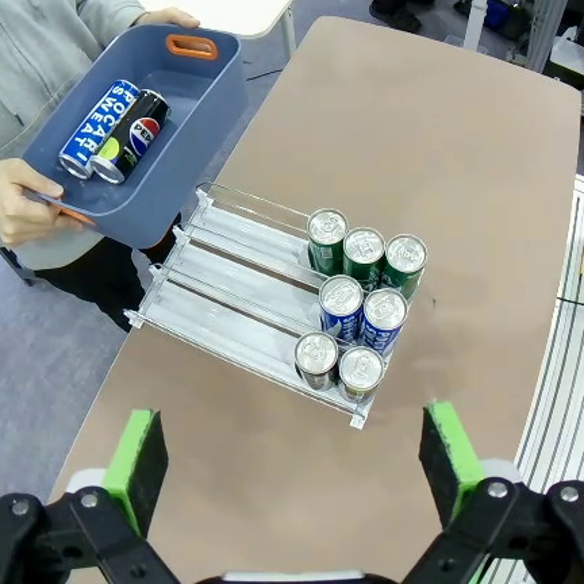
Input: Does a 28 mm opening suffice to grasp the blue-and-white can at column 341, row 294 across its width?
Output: no
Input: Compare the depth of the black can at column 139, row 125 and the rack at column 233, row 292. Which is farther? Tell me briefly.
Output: Farther: the rack
